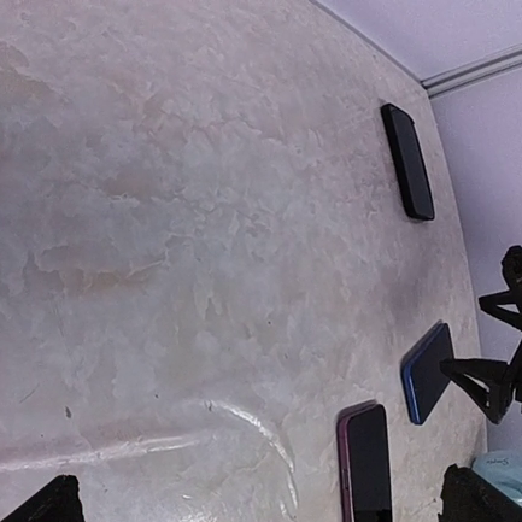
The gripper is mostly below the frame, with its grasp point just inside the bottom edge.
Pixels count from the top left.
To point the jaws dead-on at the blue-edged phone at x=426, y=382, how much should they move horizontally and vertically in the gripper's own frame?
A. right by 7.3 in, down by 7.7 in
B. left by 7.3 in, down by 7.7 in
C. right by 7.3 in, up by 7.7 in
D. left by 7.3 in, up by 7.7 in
A. right by 7.3 in, down by 7.7 in

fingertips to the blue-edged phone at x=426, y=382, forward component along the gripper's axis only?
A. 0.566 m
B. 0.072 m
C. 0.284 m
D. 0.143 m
C. 0.284 m

